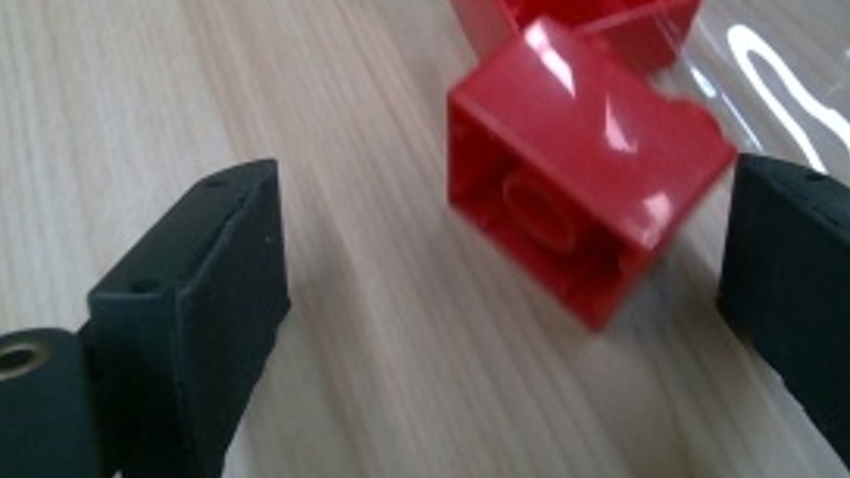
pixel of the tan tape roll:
Not visible.
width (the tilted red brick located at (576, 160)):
32 millimeters.
